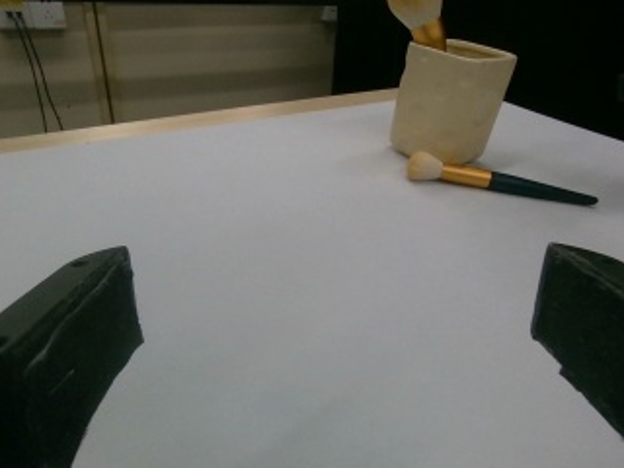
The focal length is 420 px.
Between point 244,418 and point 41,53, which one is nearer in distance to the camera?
point 244,418

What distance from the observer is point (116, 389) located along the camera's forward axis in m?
0.191

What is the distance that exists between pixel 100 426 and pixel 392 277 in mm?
187

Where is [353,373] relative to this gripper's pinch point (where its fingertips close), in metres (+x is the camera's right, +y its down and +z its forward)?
(0.017, 0.063, 0.102)

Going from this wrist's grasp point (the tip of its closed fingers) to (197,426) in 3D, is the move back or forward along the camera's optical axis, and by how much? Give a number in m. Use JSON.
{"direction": "forward", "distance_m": 0.068}

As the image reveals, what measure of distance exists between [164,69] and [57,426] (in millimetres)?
1599

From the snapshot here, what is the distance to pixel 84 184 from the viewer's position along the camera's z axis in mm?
339

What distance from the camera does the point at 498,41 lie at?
0.953 meters

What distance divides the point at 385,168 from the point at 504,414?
0.876ft

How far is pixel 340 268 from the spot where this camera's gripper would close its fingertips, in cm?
17.3

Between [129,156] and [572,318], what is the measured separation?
0.386 meters

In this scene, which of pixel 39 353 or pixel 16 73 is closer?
pixel 39 353

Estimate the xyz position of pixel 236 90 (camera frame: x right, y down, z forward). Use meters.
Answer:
(-0.299, -0.567, 1.662)

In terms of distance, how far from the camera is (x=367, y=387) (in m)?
0.209

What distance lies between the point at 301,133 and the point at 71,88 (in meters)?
1.175

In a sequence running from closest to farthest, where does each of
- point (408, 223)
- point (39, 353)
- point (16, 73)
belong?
point (39, 353) < point (408, 223) < point (16, 73)

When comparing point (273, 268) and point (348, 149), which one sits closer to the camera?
point (273, 268)

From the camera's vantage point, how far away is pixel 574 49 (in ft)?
2.737

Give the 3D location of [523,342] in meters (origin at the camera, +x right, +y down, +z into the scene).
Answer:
(0.121, 0.062, 0.248)

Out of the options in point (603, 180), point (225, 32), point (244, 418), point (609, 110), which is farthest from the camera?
point (225, 32)

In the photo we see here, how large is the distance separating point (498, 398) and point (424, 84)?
0.291m

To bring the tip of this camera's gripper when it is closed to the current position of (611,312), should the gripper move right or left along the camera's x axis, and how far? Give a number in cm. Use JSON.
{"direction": "right", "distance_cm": 4.7}

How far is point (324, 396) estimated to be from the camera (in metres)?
0.202

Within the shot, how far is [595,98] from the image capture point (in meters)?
0.824

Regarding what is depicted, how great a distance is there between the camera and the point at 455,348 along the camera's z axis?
0.238 metres

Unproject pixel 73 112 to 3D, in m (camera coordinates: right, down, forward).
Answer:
(-0.782, -0.399, 1.343)

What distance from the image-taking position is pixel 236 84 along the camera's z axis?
1.649 meters
